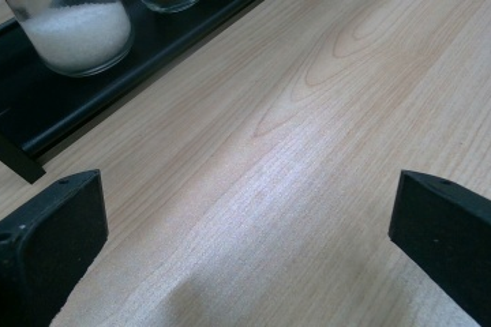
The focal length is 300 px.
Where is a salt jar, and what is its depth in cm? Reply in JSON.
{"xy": [77, 30], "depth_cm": 17.5}
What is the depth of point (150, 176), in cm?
15.0
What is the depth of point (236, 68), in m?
0.190
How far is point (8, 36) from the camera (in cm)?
27.1
